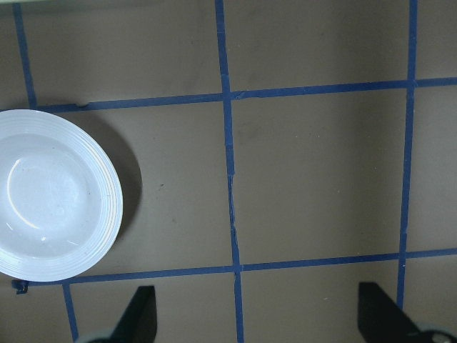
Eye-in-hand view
in-plane offset from the tool axis to the white round plate at (61, 193) (inches): left: 9.2 and up: 0.2
the white round plate at (61, 193) depth along approach from the fingertips (inches): 10.8
